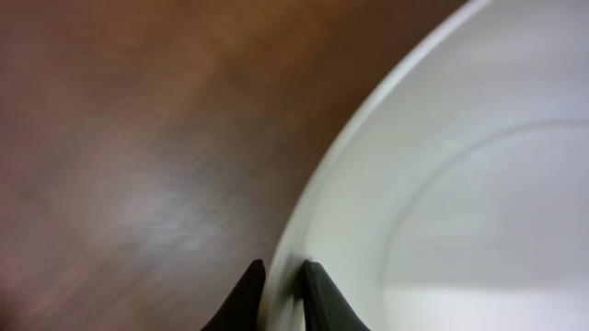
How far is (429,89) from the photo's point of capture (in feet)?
0.313

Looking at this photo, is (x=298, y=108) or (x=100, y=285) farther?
(x=100, y=285)

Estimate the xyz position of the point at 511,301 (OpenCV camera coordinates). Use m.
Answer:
(0.078, 0.048, 0.105)

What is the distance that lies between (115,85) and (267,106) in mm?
71

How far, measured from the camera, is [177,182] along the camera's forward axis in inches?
5.40

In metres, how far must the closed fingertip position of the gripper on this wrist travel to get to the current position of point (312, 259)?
0.009

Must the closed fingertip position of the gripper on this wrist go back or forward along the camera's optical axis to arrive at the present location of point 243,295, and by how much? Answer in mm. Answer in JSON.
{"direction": "back", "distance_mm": 27}

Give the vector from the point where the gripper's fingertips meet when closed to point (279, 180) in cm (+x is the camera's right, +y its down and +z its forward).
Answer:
(-0.5, -2.8, 3.4)

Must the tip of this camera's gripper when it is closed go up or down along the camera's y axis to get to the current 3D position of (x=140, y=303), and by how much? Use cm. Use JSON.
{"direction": "down", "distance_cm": 3.8}

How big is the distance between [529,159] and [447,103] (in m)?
0.033

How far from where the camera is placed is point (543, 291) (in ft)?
0.337

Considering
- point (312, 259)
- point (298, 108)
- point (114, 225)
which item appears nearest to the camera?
point (312, 259)

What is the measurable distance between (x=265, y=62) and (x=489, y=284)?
11.7cm

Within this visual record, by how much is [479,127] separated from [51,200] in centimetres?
19.5

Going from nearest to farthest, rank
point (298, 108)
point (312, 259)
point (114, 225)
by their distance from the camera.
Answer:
point (312, 259), point (298, 108), point (114, 225)

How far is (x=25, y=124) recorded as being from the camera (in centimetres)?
14.6

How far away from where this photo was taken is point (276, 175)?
128 mm

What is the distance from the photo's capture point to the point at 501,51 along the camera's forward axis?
9.2cm

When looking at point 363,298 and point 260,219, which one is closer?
point 363,298

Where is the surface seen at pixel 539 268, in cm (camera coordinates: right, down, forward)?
(8.6, 3.6, 10.2)

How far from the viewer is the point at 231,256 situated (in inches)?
5.49

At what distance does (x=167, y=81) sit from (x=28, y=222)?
0.112m

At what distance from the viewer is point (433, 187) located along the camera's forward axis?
0.333 ft

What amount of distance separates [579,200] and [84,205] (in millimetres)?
205

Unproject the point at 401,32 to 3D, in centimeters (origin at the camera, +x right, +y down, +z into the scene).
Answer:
(4.1, -4.9, 11.0)

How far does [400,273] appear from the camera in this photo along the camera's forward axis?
10.7 centimetres

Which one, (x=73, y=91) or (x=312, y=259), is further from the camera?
(x=73, y=91)
